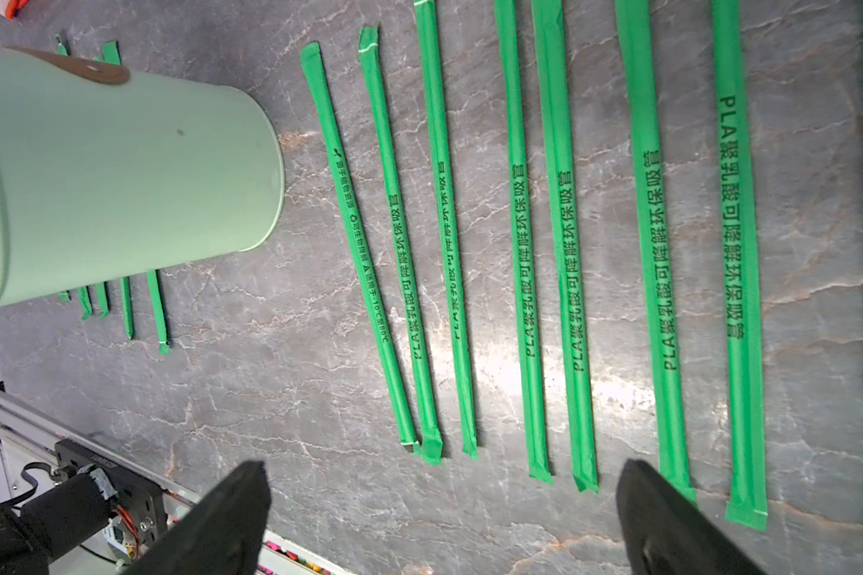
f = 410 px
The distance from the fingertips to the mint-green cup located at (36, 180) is 18 cm.
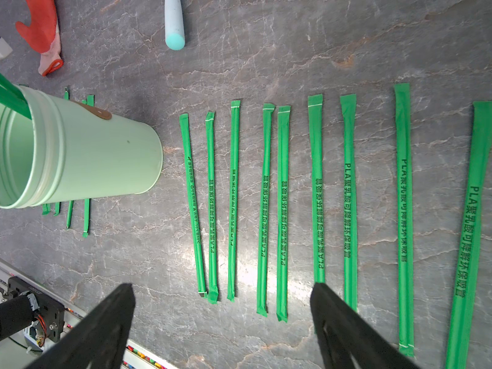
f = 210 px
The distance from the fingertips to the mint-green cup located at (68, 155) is 18 cm.
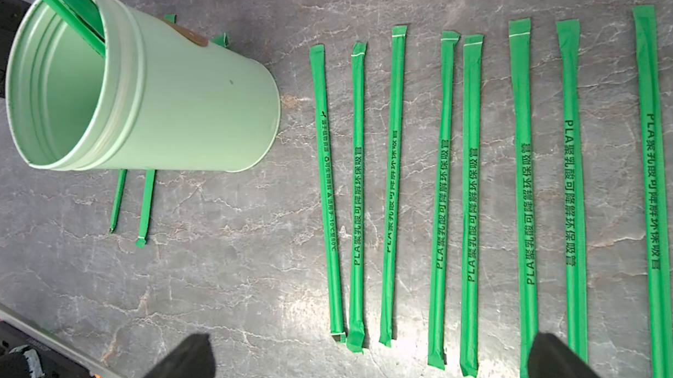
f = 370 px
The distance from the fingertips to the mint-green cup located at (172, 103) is 21 cm.
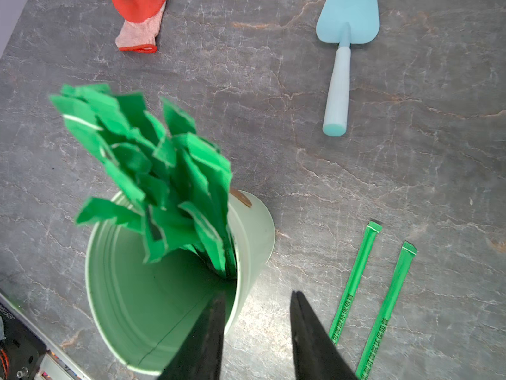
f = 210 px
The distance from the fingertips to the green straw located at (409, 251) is 22 cm.
